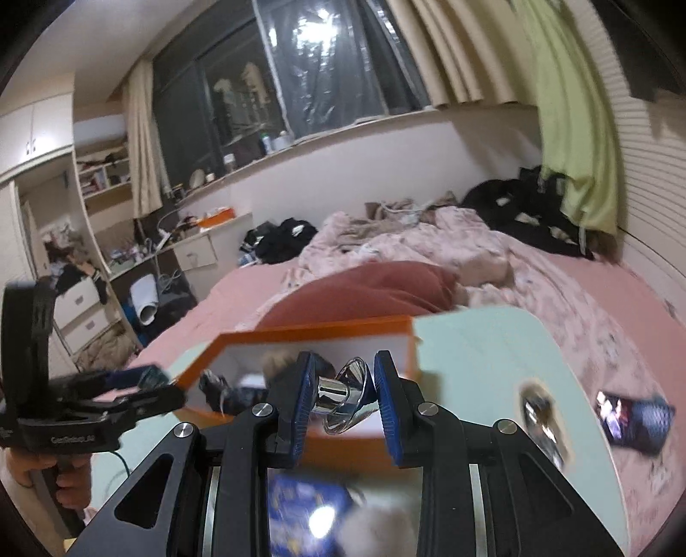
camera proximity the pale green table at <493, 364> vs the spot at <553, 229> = The pale green table at <493, 364>
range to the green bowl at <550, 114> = Not in this picture
